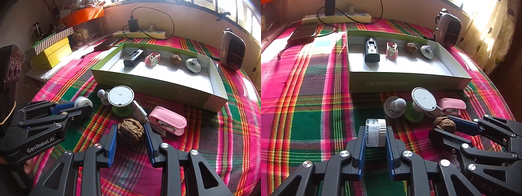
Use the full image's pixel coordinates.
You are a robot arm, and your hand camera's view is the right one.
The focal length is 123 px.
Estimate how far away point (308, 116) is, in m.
0.13
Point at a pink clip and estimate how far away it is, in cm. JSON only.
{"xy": [391, 50], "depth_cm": 22.8}
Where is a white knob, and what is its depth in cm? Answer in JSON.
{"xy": [427, 51], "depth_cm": 26.0}
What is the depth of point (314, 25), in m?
0.29
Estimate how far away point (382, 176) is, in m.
0.10
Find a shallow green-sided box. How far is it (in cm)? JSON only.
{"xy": [407, 82], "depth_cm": 16.4}
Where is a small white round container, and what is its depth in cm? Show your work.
Location: (376, 132)
Opposite edges: (375, 118), (375, 147)
Apparent size = 147 - 118 = 29 px
True size ~ 2.7 cm
Depth = focal length * true size / apparent size = 123 * 2.7 / 29 = 11.5 cm
